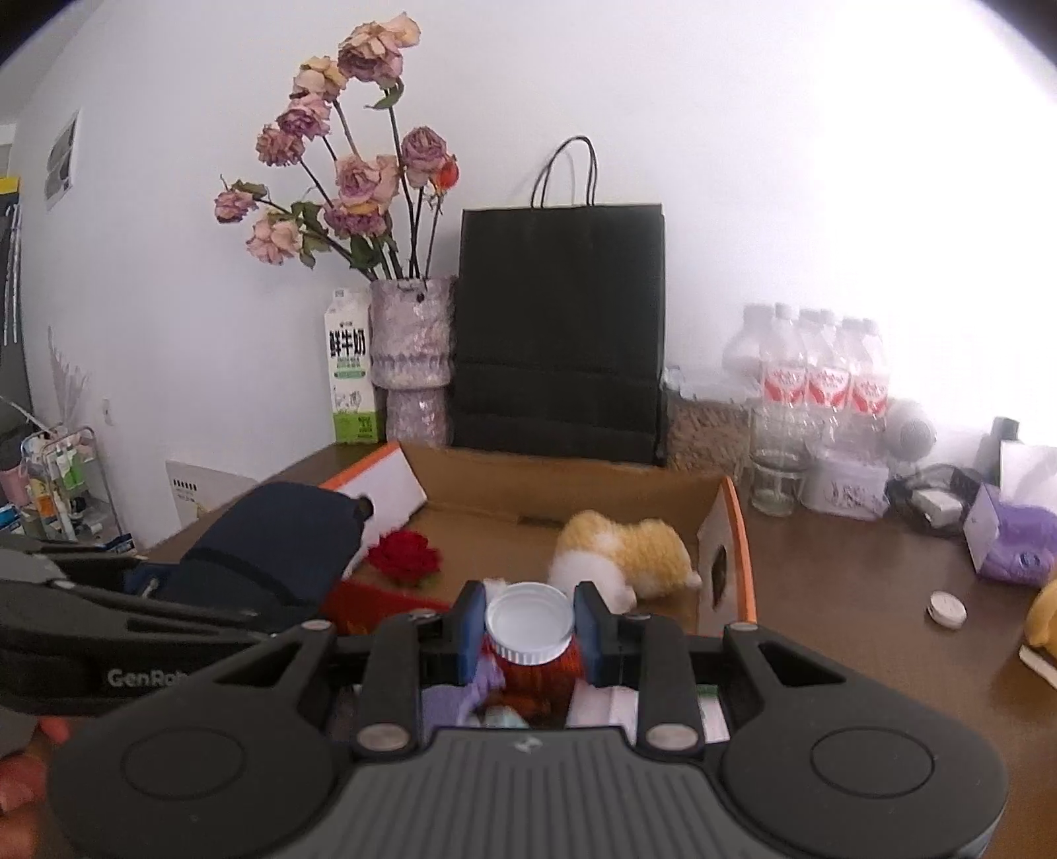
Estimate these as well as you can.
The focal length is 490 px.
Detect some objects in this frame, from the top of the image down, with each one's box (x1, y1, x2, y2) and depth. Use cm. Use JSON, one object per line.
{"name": "dried pink flower", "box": [276, 93, 331, 139], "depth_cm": 39.2}
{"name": "dried pink flower", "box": [256, 125, 305, 166], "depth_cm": 46.8}
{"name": "dried pink flower", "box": [401, 126, 448, 188], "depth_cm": 45.2}
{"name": "black paper bag", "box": [453, 137, 665, 462], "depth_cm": 55.4}
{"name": "dried pink flower", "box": [215, 190, 257, 223], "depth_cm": 52.5}
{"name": "dried pink flower", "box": [323, 204, 388, 239], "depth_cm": 49.1}
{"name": "dried pink flower", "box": [246, 213, 303, 265], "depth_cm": 50.5}
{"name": "flower vase", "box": [370, 278, 453, 391], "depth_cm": 59.9}
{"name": "milk carton", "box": [324, 289, 379, 443], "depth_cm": 70.9}
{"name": "clear plastic bottle", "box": [760, 303, 807, 407], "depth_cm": 55.0}
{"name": "clear plastic bottle", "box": [722, 304, 774, 382], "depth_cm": 59.6}
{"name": "cardboard box", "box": [323, 445, 756, 635], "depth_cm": 49.8}
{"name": "plush toy", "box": [548, 511, 702, 613], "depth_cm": 34.4}
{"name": "red rose", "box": [367, 529, 441, 587], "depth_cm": 37.9}

